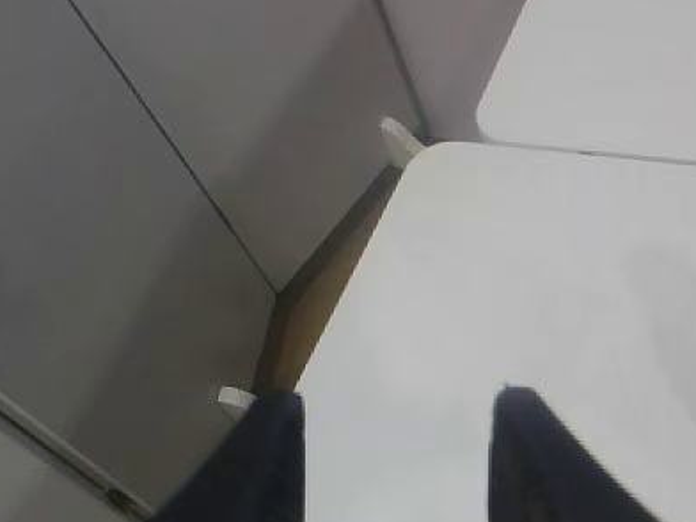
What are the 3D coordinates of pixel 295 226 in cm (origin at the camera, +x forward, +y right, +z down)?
(138.7, -8.3, -5.5)

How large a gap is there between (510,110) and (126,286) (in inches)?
24.92

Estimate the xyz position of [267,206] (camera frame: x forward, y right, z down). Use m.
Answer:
(1.318, -0.122, -0.082)

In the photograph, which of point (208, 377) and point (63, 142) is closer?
point (63, 142)

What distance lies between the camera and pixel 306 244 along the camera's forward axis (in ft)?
4.663

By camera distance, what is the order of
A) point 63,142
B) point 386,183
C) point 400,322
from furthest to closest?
point 386,183, point 63,142, point 400,322

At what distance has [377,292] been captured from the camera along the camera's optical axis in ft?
1.713

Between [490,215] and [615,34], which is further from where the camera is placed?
[615,34]

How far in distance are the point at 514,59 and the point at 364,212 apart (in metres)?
0.914

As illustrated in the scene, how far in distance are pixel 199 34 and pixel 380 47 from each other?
0.375 metres

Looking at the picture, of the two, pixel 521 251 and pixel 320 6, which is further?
pixel 320 6

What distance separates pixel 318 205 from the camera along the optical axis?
141.3 centimetres

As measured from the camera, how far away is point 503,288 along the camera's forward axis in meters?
0.495

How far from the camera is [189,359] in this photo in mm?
1184

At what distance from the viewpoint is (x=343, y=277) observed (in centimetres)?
142.8

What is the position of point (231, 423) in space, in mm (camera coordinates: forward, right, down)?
(1271, -166, 232)

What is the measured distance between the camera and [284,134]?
4.247ft

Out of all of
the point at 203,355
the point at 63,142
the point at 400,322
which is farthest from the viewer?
the point at 203,355

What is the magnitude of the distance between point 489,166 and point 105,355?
0.627 meters

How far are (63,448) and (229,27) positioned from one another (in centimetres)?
56.1

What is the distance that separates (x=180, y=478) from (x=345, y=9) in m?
0.708

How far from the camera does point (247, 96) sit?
3.985ft

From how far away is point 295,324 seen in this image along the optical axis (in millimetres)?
1400
